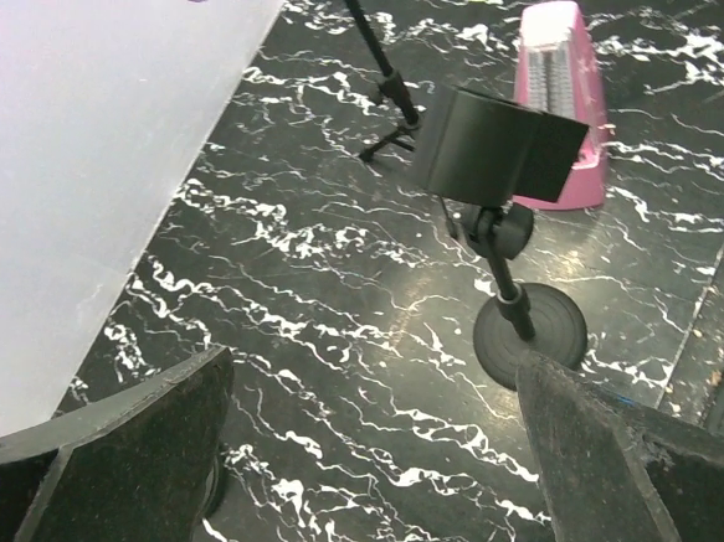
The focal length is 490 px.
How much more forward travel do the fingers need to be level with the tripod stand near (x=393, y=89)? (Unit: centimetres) 36.8
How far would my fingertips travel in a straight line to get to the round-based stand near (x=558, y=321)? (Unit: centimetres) 37.7
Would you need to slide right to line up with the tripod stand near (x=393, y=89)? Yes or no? yes
